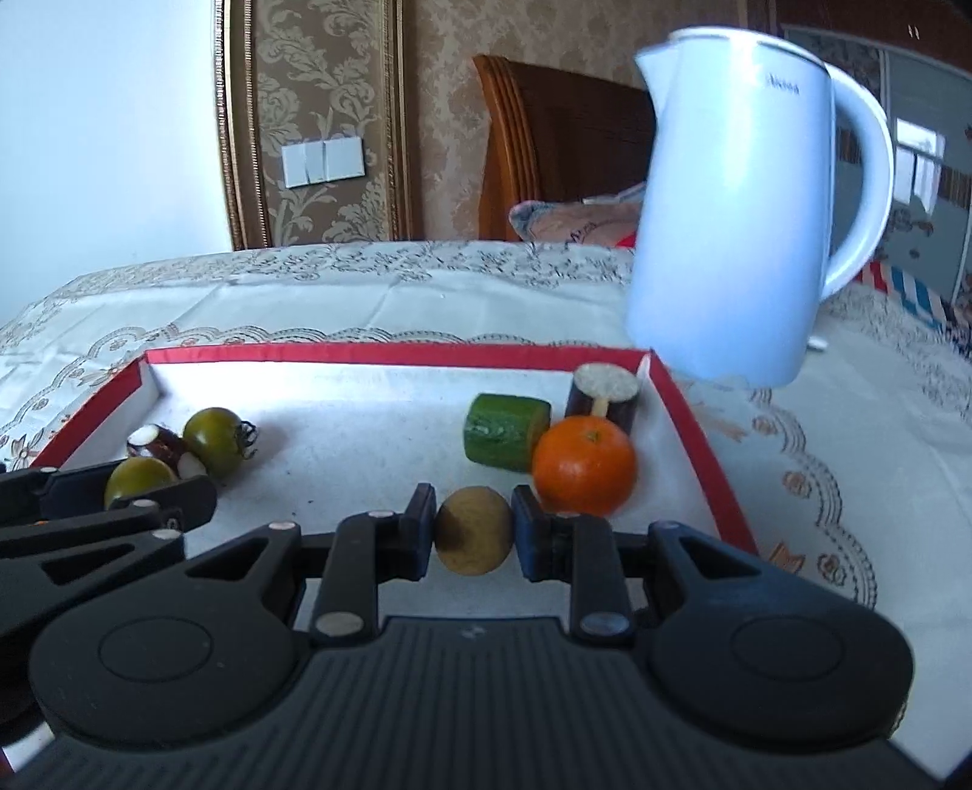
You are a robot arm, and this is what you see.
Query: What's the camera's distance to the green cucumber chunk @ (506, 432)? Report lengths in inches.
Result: 7.4 in.
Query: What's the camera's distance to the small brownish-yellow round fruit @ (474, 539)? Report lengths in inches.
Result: 4.7 in.
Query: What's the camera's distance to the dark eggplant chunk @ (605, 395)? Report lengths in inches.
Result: 7.7 in.
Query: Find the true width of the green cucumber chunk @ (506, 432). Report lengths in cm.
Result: 3.2 cm.
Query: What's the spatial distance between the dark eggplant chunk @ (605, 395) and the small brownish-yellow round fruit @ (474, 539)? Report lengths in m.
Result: 0.103 m.
